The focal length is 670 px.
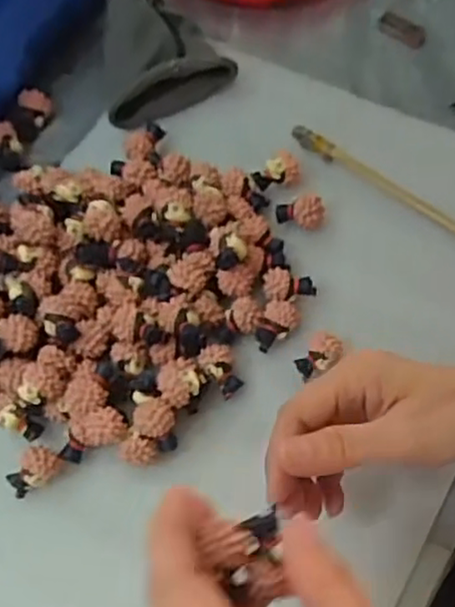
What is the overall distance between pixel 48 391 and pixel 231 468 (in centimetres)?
10.5

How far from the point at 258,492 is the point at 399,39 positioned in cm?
35.3

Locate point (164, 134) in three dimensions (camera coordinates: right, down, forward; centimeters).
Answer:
(-3.8, -10.5, 49.5)

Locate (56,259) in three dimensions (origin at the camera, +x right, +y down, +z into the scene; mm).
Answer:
(-96, -21, 428)

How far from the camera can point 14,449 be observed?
1.273 feet

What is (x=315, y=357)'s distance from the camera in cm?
38.5

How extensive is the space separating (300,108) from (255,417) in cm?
22.8

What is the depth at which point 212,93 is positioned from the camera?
1.692ft

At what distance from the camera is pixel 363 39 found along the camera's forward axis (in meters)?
0.530

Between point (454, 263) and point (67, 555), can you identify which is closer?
point (67, 555)

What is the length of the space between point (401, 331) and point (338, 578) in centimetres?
23.6

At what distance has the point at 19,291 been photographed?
40.9 centimetres

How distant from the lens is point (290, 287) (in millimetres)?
416

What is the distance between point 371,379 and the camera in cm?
28.6

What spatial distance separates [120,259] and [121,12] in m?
0.188

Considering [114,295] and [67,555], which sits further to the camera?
[114,295]

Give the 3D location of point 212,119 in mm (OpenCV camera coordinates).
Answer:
(-6, -118, 506)

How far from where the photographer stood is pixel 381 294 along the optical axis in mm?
420

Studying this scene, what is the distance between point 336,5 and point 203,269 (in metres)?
0.258

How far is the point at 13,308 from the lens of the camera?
0.399 metres
